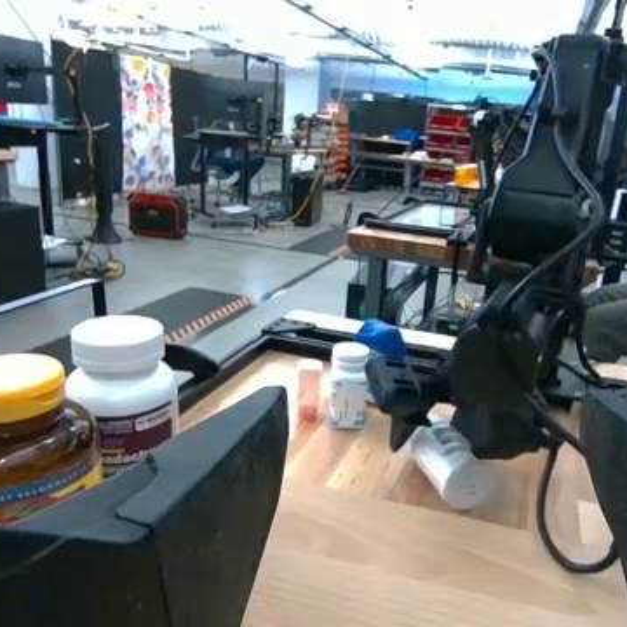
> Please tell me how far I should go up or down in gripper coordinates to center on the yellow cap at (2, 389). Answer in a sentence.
It's 5.9 cm down in the gripper's frame.
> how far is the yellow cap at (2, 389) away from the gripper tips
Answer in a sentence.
I'd put it at 23.2 cm.
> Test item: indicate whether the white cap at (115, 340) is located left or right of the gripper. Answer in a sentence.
Pretty sure it's left.
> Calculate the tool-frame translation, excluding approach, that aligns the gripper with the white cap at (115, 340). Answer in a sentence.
Move 17.2 cm left and 6.7 cm down.
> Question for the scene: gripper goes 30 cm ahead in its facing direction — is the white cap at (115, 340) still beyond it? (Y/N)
N
